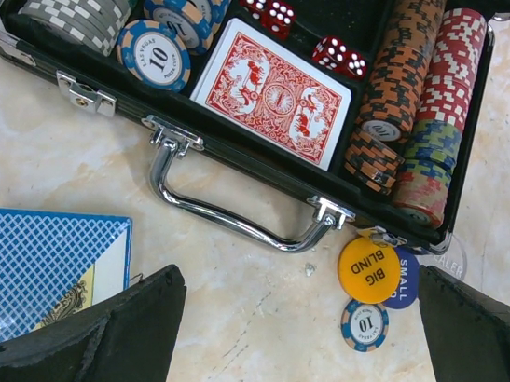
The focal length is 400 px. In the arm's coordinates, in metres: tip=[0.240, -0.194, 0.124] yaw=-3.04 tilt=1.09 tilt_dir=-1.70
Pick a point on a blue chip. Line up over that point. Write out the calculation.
Blue chip: pixel (402, 298)
Where the gripper would land: (226, 283)
Offset right in the picture ≈ 0.136 m
Offset up in the picture ≈ -0.009 m
Picture right, in the arm's axes = (cos(yaw), sin(yaw)) = (cos(-3.04), sin(-3.04)) = (-0.995, -0.101)
Picture up, in the arm's axes = (-sin(yaw), cos(yaw)) = (0.101, -0.995)
Move = offset right × picture right + offset up × picture up = 0.136 × (-0.995, -0.101) + (-0.009) × (0.101, -0.995) = (-0.136, -0.005) m
New position = tip + move = (0.240, -0.194) + (-0.136, -0.005) = (0.104, -0.199) m
Distance to move = √((-0.136)² + (-0.005)²) = 0.136 m
Lined up before the move (within 0.02 m)? 0.136 ≥ 0.02, so no
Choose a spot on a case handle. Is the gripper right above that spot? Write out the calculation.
Case handle: pixel (173, 140)
Where the gripper would land: (226, 283)
Offset right in the picture ≈ -0.040 m
Offset up in the picture ≈ 0.074 m
Picture right, in the arm's axes = (cos(yaw), sin(yaw)) = (cos(-3.04), sin(-3.04)) = (-0.995, -0.101)
Picture up, in the arm's axes = (-sin(yaw), cos(yaw)) = (0.101, -0.995)
Move = offset right × picture right + offset up × picture up = -0.040 × (-0.995, -0.101) + 0.074 × (0.101, -0.995) = (0.047, -0.070) m
New position = tip + move = (0.240, -0.194) + (0.047, -0.070) = (0.287, -0.264) m
Distance to move = √(0.047² + (-0.070)²) = 0.084 m
Lined up (within 0.02 m)? 0.084 ≥ 0.02, so no
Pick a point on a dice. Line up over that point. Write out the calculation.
Dice: pixel (330, 50)
Where the gripper would land: (226, 283)
Offset right in the picture ≈ 0.056 m
Offset up in the picture ≈ 0.154 m
Picture right, in the arm's axes = (cos(yaw), sin(yaw)) = (cos(-3.04), sin(-3.04)) = (-0.995, -0.101)
Picture up, in the arm's axes = (-sin(yaw), cos(yaw)) = (0.101, -0.995)
Move = offset right × picture right + offset up × picture up = 0.056 × (-0.995, -0.101) + 0.154 × (0.101, -0.995) = (-0.040, -0.159) m
New position = tip + move = (0.240, -0.194) + (-0.040, -0.159) = (0.200, -0.353) m
Distance to move = √((-0.040)² + (-0.159)²) = 0.164 m
Lined up before the move (within 0.02 m)? 0.164 ≥ 0.02, so no
